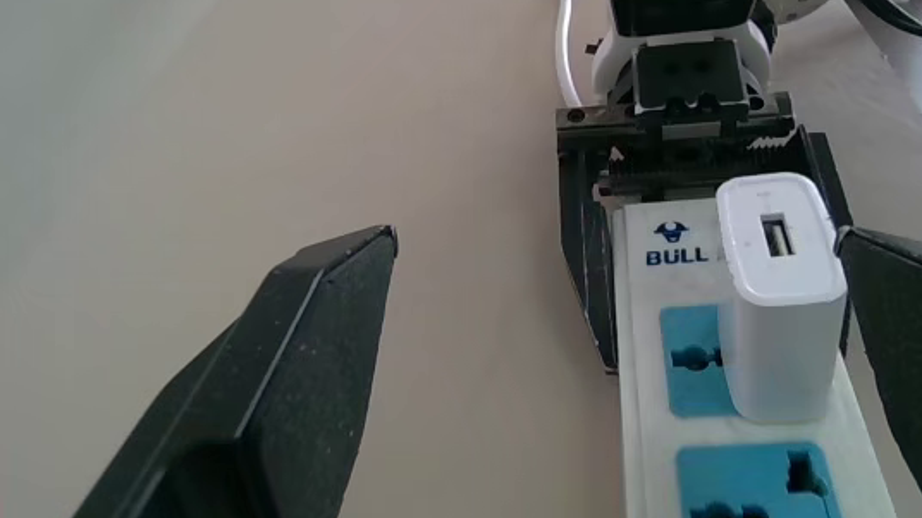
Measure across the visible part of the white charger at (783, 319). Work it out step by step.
True size ≈ 6.1 cm
Edges: (779, 172), (787, 422)
Size in the image = √((787 - 779)² + (422 - 172)²) = 250 px
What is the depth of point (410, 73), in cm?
38.2
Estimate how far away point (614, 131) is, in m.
0.236
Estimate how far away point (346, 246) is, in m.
0.087
